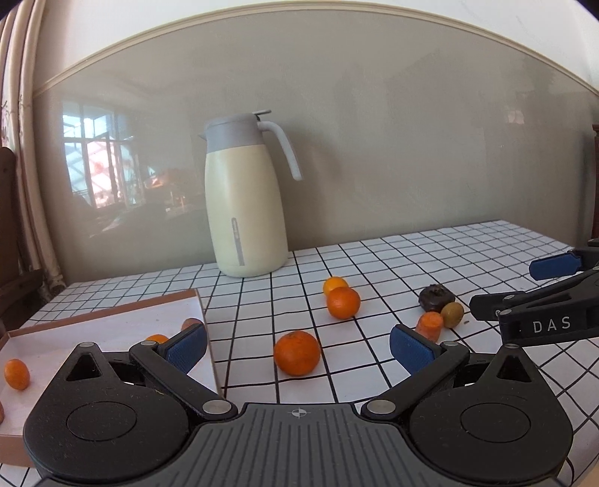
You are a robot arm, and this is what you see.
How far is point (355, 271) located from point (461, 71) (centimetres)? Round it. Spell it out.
Sixty centimetres
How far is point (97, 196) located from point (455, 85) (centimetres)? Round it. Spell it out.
Ninety-two centimetres
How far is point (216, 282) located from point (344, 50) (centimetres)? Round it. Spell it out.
Fifty-six centimetres
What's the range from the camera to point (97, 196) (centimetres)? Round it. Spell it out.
Fifty-three centimetres
